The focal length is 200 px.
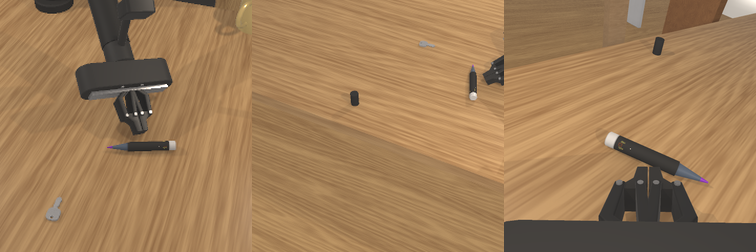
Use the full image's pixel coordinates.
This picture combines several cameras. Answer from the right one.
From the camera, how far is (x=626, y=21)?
133.6 centimetres

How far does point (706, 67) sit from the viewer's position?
360 mm

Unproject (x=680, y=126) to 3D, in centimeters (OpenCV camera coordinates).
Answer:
(6.2, 0.0, 23.7)

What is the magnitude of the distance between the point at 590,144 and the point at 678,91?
16.0 centimetres

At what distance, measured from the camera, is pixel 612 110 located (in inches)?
9.42

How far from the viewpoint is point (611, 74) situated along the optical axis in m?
0.294

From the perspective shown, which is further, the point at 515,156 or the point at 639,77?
the point at 639,77

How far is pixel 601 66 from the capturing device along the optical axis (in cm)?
30.4

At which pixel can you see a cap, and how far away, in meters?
(658, 45), 0.350 meters

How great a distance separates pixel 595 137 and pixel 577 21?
8.523 feet

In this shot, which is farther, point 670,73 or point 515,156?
point 670,73

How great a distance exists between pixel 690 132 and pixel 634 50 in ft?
0.683

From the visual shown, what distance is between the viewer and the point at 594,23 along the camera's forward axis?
243.4 cm

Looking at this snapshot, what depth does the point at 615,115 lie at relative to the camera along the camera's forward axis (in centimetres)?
23.3

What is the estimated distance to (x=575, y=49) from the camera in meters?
1.909

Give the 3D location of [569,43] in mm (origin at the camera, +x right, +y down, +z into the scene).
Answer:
(-589, -808, 1970)

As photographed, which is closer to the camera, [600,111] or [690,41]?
[600,111]

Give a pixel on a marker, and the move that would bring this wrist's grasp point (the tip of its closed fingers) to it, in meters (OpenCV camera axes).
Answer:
[650,157], offset (0.003, -0.015, 0.014)

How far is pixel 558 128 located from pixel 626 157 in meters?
0.077
